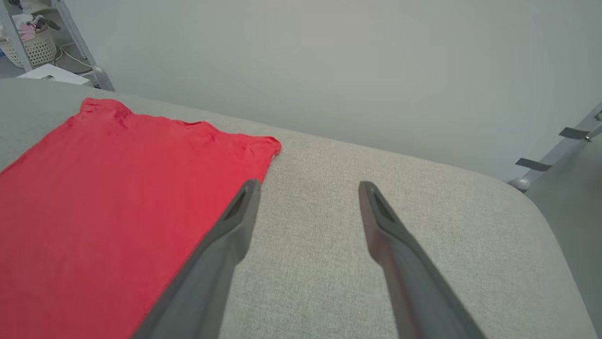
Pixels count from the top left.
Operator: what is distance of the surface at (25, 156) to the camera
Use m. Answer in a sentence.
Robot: The distance between the lens and the surface at (25, 156) is 0.323 m.
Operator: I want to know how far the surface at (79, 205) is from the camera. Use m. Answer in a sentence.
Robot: The camera sees the surface at (79, 205) at a depth of 0.283 m.
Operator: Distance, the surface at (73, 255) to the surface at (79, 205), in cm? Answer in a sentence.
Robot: From the surface at (73, 255) to the surface at (79, 205) it is 6.3 cm.
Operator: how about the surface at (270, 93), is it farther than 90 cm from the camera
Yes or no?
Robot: no
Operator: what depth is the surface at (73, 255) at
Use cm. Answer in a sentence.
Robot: Seen from the camera, the surface at (73, 255) lies at a depth of 24.7 cm.
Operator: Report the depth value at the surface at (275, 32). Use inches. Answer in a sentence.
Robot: From the lens, the surface at (275, 32) is about 19.1 in away.
